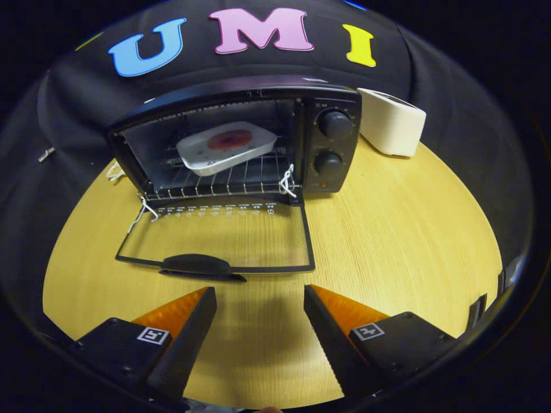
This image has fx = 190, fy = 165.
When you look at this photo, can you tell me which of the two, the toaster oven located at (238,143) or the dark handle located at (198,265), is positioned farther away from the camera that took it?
toaster oven
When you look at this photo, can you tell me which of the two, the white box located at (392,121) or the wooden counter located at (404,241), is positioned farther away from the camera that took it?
white box
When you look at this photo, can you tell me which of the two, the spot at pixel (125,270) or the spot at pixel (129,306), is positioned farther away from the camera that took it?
spot at pixel (125,270)
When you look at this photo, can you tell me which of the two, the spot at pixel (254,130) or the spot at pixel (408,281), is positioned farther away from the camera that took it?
spot at pixel (254,130)
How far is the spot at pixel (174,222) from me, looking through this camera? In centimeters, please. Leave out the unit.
28.3
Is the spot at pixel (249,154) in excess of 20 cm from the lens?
Yes
